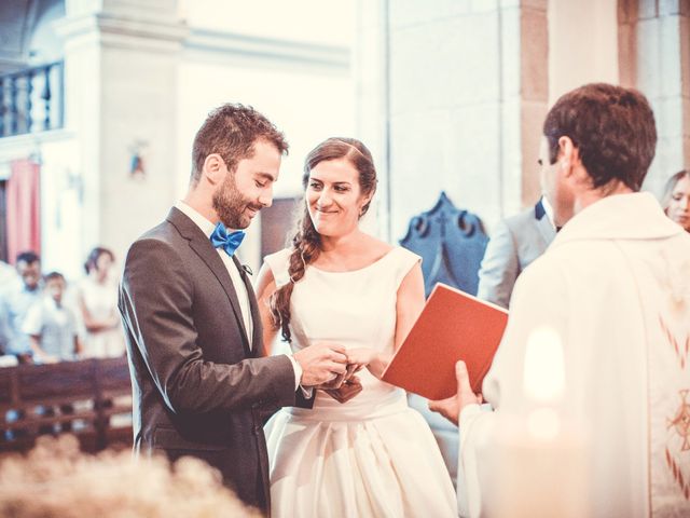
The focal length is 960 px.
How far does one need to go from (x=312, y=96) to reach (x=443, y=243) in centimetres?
837

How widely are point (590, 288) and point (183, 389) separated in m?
1.03

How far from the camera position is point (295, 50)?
12539mm

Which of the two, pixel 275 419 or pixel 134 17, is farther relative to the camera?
pixel 134 17

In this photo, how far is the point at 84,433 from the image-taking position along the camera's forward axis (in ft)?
22.5

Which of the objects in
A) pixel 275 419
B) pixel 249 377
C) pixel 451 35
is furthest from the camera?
pixel 451 35

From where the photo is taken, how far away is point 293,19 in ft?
41.6

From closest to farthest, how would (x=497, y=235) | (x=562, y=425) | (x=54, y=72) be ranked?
(x=562, y=425), (x=497, y=235), (x=54, y=72)

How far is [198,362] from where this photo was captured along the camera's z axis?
2270mm

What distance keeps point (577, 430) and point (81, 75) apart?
11.3 metres

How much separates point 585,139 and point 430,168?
304 cm

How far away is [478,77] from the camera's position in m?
4.56

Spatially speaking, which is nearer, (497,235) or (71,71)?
(497,235)

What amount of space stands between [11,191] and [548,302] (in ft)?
43.4

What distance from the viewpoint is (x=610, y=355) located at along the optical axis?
1646 millimetres

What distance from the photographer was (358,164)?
3012mm

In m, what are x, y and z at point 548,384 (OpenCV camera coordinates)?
(0.19, 0.12, 0.90)

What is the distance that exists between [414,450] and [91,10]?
9.59m

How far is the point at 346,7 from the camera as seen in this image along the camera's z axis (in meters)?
12.6

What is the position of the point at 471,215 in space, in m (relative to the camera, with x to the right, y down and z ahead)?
(0.60, -0.21, 4.55)

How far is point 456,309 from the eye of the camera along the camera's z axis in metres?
2.13

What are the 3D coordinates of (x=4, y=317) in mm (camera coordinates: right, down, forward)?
(-3021, 522, 8508)

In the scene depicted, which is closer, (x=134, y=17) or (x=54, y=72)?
(x=134, y=17)
